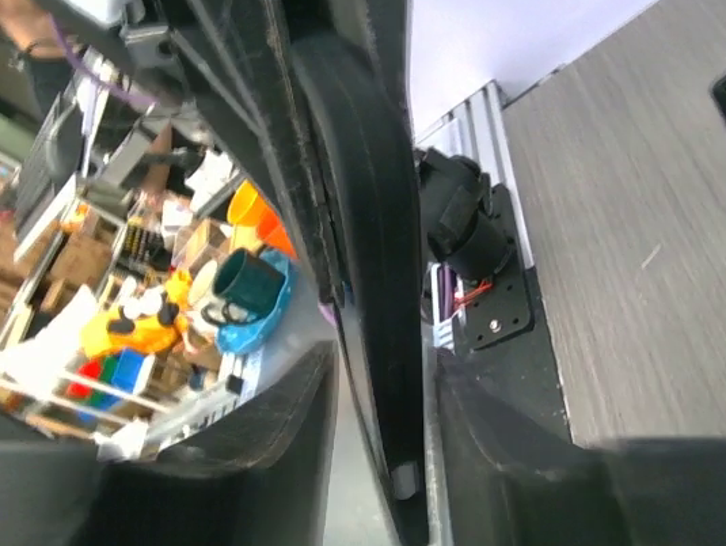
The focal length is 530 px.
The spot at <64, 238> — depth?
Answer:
Looks like 371.5 centimeters.
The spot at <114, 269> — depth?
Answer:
Looks like 362.4 centimeters.
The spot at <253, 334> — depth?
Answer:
Looks like 83.4 centimeters.
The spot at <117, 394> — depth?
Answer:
Looks like 257.3 centimeters.
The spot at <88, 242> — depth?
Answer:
Looks like 373.8 centimeters.
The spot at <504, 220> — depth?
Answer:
Looks like 56.7 centimeters.
